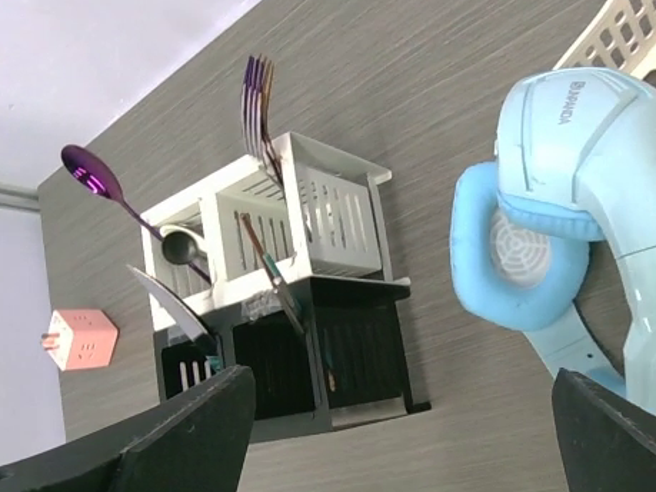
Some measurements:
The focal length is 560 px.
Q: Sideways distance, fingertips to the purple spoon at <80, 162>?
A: Left 26.9 centimetres
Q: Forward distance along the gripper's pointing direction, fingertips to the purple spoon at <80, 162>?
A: Approx. 30.3 centimetres
